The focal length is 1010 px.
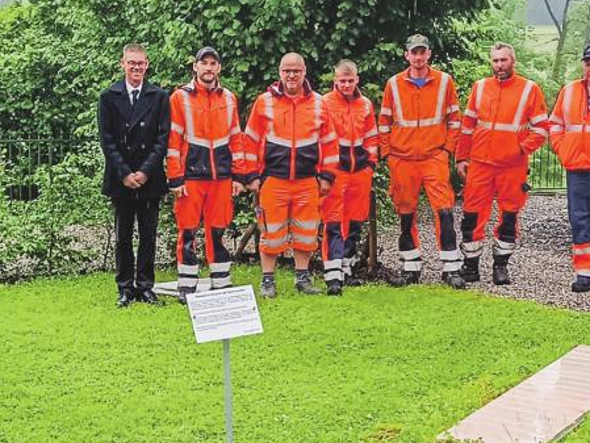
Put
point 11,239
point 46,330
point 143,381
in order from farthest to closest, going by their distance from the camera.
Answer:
point 11,239, point 46,330, point 143,381

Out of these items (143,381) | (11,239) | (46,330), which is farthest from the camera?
(11,239)

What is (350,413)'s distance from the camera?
5.84 meters

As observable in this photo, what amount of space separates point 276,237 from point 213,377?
250cm

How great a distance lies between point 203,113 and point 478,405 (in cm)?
374

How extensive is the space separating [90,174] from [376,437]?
19.4 ft

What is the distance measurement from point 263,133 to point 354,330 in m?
2.06

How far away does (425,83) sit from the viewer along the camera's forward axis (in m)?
9.03

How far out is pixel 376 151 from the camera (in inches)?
362

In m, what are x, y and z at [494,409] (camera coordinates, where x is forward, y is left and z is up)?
(5.88, -1.17, -1.10)

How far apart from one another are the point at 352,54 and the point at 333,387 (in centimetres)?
479

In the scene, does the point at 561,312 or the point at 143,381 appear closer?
the point at 143,381

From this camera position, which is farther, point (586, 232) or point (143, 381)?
point (586, 232)

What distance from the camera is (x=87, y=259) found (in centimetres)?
1039

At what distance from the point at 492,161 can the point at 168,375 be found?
3927 mm

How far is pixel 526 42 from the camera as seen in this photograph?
3203cm

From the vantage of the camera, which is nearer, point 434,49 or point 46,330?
point 46,330

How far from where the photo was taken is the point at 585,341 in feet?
24.3

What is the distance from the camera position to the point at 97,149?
1064 cm

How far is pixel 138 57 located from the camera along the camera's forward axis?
27.8 ft

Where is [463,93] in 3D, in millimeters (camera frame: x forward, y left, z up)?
(16435, -2753, 2087)

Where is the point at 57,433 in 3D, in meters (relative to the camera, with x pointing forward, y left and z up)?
(5.58, 1.32, -1.17)

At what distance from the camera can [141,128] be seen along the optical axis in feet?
27.7
